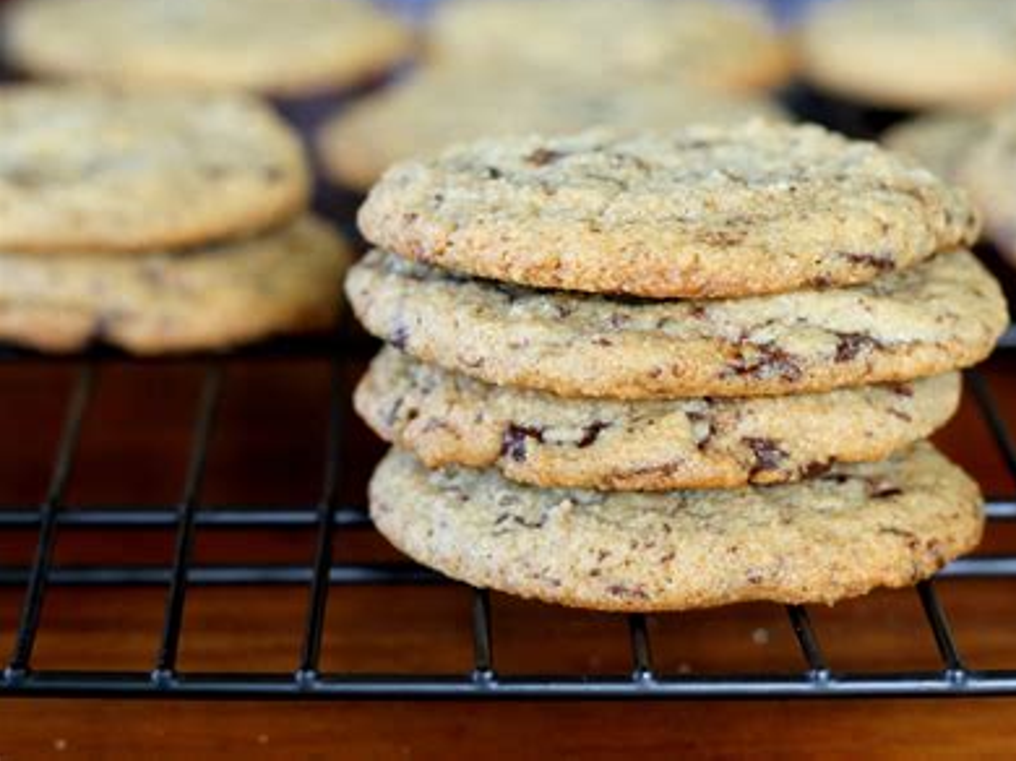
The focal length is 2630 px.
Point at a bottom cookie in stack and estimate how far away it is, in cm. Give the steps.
Pixel: (683, 532)
Endpoints: (386, 532), (980, 532)
Size in pixels = 980 - 386 = 594 px
Physical size ≈ 8.3 cm
Distance from the camera = focal length * physical size / size in pixels = 2630 * 8.3 / 594 = 36.7 cm
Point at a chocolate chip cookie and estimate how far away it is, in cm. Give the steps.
Pixel: (686, 334)
Endpoints: (358, 314), (999, 334)
Size in pixels = sqrt((999 - 358)^2 + (334 - 314)^2) = 641 px
Physical size ≈ 8.9 cm
Distance from the camera = focal length * physical size / size in pixels = 2630 * 8.9 / 641 = 36.5 cm
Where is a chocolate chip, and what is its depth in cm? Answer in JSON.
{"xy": [767, 363], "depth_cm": 35.8}
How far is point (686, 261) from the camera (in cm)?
35.6
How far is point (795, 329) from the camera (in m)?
0.362
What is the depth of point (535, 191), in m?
0.375
